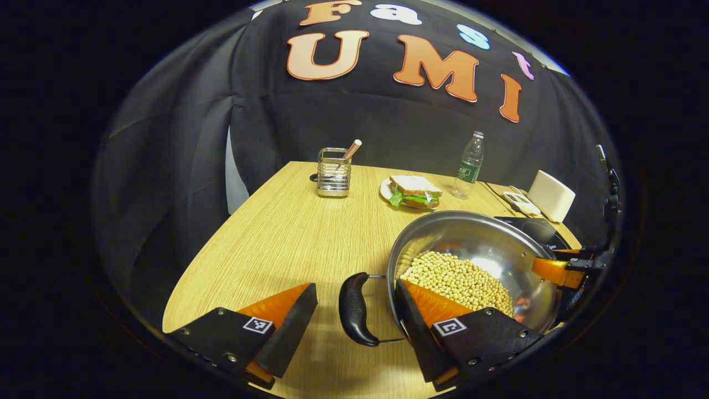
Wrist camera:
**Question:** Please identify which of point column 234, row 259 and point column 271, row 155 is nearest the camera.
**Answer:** Point column 234, row 259 is closer.

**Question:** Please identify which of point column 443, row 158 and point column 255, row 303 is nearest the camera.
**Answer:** Point column 255, row 303 is closer.

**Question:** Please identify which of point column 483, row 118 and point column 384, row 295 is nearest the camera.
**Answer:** Point column 384, row 295 is closer.

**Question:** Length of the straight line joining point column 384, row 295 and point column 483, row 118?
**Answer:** Roughly 80.5 cm in a straight line.

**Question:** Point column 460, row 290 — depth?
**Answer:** 17.6 cm from the camera.

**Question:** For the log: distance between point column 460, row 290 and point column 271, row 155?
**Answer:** Straight line: 86.3 cm.

